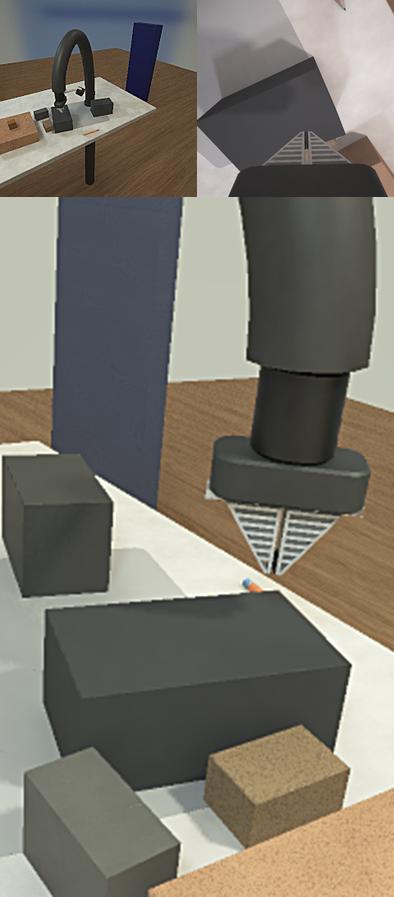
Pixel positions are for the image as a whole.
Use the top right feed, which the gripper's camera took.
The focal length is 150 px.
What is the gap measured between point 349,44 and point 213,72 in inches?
8.44

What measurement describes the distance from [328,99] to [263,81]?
104mm

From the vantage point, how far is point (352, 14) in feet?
0.655

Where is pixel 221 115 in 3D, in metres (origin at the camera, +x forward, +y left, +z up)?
(0.194, 0.091, -0.022)

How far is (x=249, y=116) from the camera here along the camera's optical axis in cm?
19.3

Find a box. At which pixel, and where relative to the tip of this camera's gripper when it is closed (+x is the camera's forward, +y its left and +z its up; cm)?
(272, 115), offset (4.0, 4.0, 1.5)

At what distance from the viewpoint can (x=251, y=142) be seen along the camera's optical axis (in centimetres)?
21.0

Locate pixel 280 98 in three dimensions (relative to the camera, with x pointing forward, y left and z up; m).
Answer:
(0.180, 0.018, 0.000)

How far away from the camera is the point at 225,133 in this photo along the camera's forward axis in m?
0.206

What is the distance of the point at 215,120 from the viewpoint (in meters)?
0.197

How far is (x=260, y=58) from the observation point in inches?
9.16

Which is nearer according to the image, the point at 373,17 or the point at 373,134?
the point at 373,17

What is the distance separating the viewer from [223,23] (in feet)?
0.707

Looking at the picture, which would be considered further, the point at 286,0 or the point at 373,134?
the point at 373,134

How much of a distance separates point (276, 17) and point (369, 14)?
0.417 ft

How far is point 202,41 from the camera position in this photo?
0.228 metres

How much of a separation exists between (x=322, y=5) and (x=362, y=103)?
0.550ft
